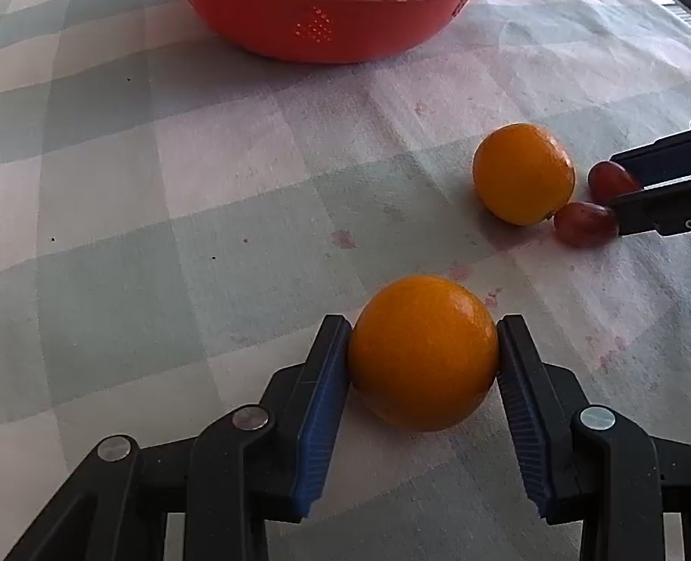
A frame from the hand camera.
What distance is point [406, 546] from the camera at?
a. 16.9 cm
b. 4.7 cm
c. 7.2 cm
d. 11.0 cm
d
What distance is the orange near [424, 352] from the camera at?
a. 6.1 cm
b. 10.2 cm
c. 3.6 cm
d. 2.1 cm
b
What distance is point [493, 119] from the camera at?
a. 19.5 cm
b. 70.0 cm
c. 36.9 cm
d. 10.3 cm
a
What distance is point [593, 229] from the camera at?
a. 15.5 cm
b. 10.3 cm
a
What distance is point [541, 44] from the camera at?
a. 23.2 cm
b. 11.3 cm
a
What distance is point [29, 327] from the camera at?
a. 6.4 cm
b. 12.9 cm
b
